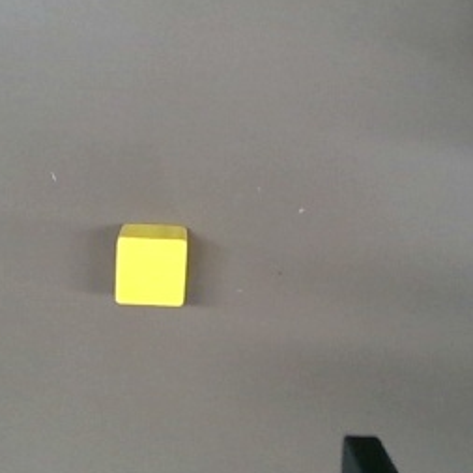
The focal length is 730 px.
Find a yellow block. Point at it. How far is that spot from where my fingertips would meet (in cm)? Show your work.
Where the fingertips would meet: at (136, 453), depth ≈ 16.4 cm
Yellow block: at (152, 266), depth ≈ 51.5 cm
Ahead = object depth - fingertip depth = 51.5 - 16.4 = 35.1 cm
Right of the fingertips ≈ -1.2 cm
Down from the fingertips ≈ -0.5 cm
Straight-line distance = √(ahead² + right² + down²) = √(35.1² + (-1.2)² + (-0.5)²) = 35.1 cm
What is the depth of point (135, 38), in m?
0.54
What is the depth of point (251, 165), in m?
0.55
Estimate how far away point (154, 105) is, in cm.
54.3
